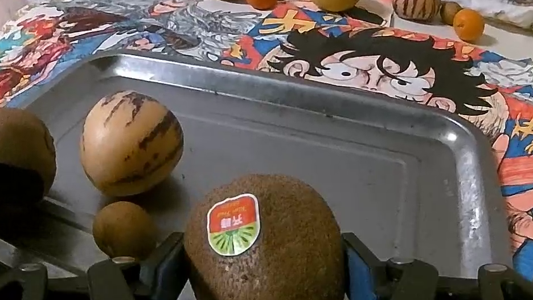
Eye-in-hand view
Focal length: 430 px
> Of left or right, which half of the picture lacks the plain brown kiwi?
right
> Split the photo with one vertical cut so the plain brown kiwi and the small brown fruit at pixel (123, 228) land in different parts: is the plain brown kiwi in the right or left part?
left
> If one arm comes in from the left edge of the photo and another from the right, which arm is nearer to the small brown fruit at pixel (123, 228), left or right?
left
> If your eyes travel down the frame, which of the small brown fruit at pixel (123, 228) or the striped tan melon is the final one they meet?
the small brown fruit
